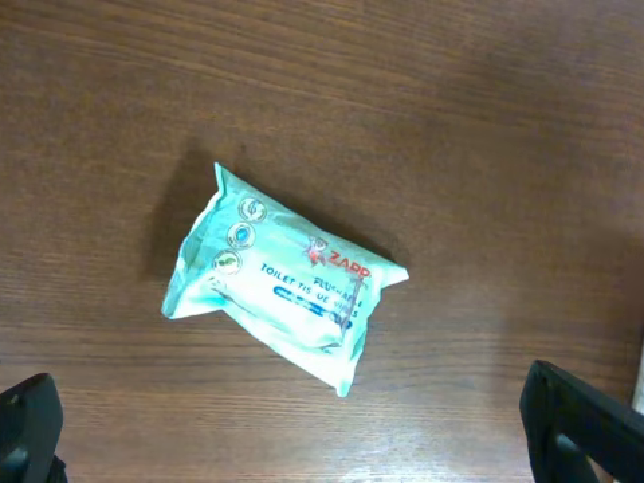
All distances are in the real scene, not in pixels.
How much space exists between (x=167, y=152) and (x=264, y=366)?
135 millimetres

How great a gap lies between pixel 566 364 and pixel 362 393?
153mm

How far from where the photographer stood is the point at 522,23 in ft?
0.926

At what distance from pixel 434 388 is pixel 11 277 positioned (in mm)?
259

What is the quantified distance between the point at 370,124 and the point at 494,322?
155 mm

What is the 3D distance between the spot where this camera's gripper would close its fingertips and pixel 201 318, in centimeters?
15.9

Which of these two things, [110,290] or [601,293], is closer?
[110,290]

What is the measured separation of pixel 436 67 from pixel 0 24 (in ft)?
0.775

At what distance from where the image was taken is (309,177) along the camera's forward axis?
252 mm

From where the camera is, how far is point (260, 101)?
240mm

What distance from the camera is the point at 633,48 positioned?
12.15 inches

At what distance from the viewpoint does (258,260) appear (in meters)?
0.216

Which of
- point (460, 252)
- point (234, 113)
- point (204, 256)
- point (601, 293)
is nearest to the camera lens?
point (204, 256)

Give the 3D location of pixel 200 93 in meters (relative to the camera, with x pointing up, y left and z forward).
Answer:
(0.080, 0.066, 0.230)

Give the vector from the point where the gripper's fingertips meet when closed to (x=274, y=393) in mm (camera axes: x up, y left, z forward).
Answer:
(-58, 19, 165)

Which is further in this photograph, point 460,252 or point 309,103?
point 460,252

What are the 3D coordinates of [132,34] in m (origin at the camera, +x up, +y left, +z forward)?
(0.108, 0.098, 0.216)

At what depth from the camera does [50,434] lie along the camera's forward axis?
0.079 meters

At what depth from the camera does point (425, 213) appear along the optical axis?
0.907 feet

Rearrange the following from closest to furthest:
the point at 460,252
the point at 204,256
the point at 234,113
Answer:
the point at 204,256 → the point at 234,113 → the point at 460,252

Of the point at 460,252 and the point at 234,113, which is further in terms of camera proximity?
the point at 460,252

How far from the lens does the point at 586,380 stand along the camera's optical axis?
32.8 cm

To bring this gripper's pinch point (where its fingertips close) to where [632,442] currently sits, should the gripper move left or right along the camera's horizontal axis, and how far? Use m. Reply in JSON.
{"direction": "right", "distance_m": 0.054}

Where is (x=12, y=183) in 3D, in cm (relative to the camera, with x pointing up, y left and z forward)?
(3.0, 15.8, 20.7)

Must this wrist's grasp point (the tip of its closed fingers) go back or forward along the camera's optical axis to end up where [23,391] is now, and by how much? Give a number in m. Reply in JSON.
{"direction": "back", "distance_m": 0.020}

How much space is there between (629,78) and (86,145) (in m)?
0.346

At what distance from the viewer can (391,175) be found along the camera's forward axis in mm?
267
